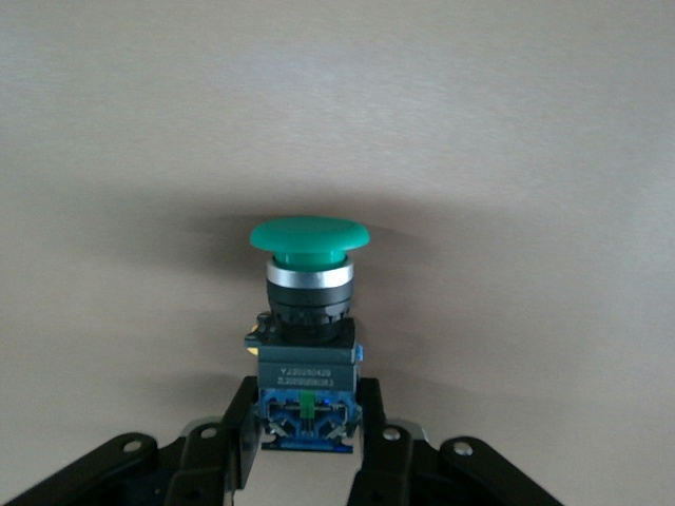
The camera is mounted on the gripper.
Tell me the distance from the viewpoint to the button at <307, 316>. I need it in cm. No need to be exact.
13 centimetres
Could you check if the surface at <141, 94> is closer to the camera than 30 centimetres? (yes/no)
yes
please estimate depth for the surface at <351, 152>
I need it in cm. No need to be exact.
15 centimetres
Say whether the surface at <2, 244> is located less than 8.2 centimetres from the camera that shot this. (yes/no)
no
Straight-line distance, the surface at <347, 237> to the button at <307, 316> in cm? No need to be exact.
3 centimetres
does the camera sit more than 6 centimetres from the surface at <212, 160>
(yes/no)
yes
How far back from the lens is the surface at <16, 81> in cm? No need to be exact.
15 centimetres
How far into the scene is the surface at <253, 154>, counting from the camera in cm? No need to be exact.
15 centimetres
